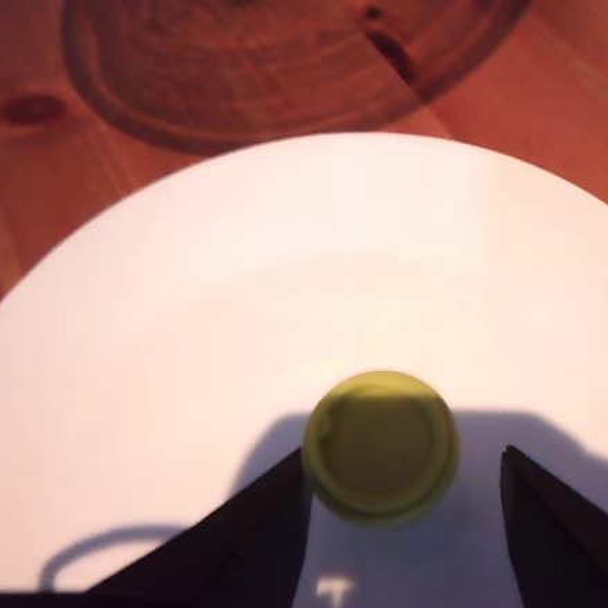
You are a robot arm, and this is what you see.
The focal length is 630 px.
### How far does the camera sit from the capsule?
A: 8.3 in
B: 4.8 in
B: 4.8 in

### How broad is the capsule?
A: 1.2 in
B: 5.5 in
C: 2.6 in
A: 1.2 in

